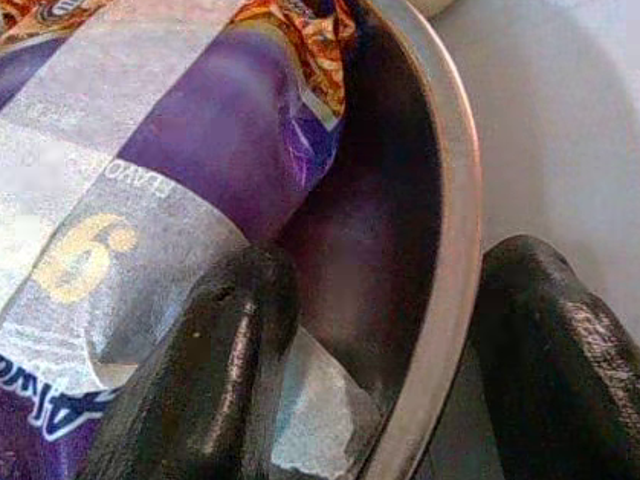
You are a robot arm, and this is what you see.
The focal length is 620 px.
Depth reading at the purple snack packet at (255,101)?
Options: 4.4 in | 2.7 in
4.4 in
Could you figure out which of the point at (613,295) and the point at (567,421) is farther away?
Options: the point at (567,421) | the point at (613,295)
the point at (613,295)
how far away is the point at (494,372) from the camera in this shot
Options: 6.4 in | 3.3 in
3.3 in
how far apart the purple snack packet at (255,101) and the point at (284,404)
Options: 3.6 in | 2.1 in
2.1 in
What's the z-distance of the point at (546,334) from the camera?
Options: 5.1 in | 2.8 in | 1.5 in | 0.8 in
2.8 in
